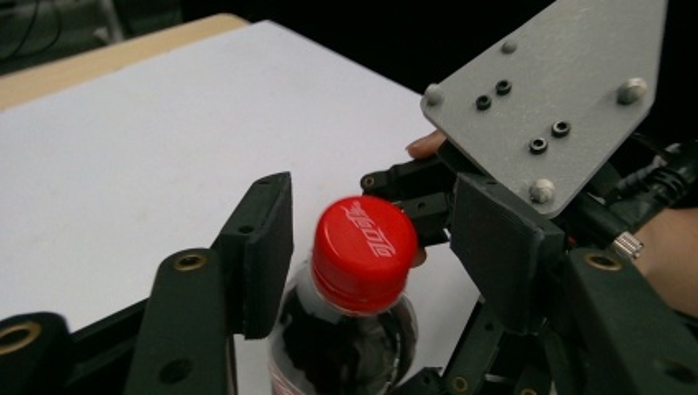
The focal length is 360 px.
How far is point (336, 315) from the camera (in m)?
0.117
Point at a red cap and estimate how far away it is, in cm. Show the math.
Location: (364, 249)
Endpoints: (343, 308), (379, 199)
Span in the image = sqrt((379 - 343)^2 + (308 - 199)^2) = 115 px
True span: about 3.5 cm
Distance = focal length * true span / span in the image = 360 * 3.5 / 115 = 11.0 cm
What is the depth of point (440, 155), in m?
0.124
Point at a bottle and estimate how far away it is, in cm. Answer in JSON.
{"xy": [343, 338], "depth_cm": 12.0}
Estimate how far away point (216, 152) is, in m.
0.382
